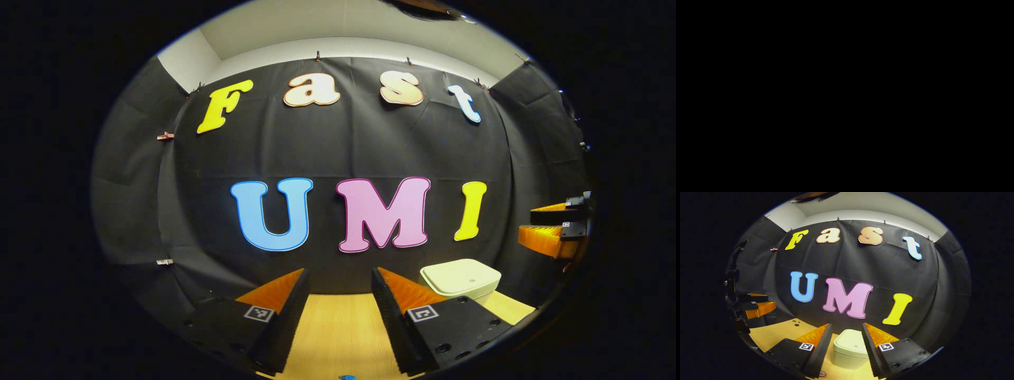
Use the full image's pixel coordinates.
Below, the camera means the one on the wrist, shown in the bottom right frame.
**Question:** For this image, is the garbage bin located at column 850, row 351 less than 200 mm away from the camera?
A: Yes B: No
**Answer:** B: No

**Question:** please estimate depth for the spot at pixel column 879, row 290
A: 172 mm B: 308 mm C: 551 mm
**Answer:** C: 551 mm

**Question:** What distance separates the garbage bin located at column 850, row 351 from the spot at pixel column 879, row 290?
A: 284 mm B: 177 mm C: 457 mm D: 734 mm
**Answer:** C: 457 mm

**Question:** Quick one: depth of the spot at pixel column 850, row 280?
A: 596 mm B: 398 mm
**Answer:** A: 596 mm

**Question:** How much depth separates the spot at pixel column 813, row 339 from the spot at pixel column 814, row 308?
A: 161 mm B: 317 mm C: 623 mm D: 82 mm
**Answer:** C: 623 mm

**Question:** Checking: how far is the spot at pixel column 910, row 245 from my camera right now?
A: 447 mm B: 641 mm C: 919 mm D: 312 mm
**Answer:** A: 447 mm

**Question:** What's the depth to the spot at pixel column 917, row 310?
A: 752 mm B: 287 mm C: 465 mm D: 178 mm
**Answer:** C: 465 mm

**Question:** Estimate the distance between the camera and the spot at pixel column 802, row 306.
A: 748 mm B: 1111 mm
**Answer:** A: 748 mm

